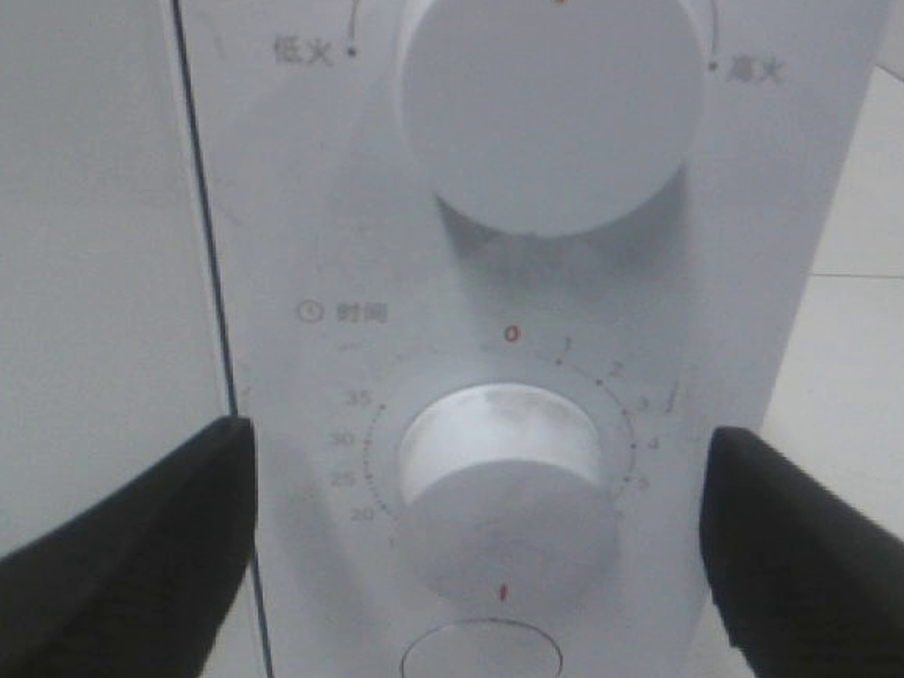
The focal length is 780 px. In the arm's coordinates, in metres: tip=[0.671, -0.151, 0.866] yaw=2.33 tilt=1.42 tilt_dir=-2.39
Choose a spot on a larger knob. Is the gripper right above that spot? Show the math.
Larger knob: pixel (551, 83)
Spot straight below the gripper: (490, 477)
Error right in the picture ≈ 0.003 m
Error up in the picture ≈ 0.000 m
Picture right, in the arm's axes = (cos(yaw), sin(yaw)) = (cos(2.33), sin(2.33)) = (-0.688, 0.725)
Picture up, in the arm's axes = (-sin(yaw), cos(yaw)) = (-0.725, -0.688)
Move = error right * picture right + error up * picture up = 0.003 * (-0.688, 0.725) + 0.000 * (-0.725, -0.688) = (-0.002, 0.002) m
Goal = tip + move = (0.671, -0.151) + (-0.002, 0.002) = (0.669, -0.149) m
Distance to move = sqrt((-0.002)^2 + 0.002^2) = 0.003 m
Lined up (within 0.02 m)? 0.003 < 0.02, so yes
